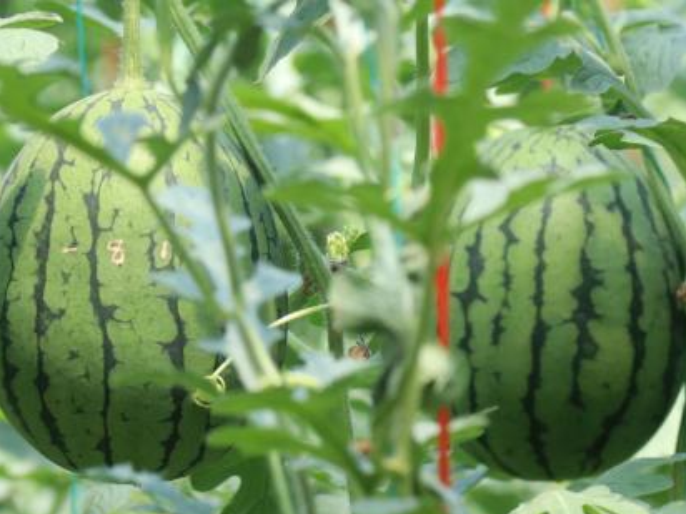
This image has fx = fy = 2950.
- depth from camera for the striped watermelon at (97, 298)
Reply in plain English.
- The range from the camera to the striped watermelon at (97, 298) is 1593 mm.
